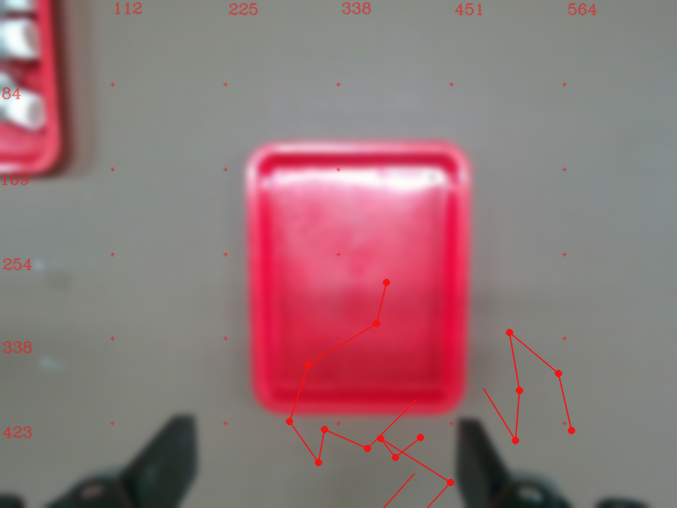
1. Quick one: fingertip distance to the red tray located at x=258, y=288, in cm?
39
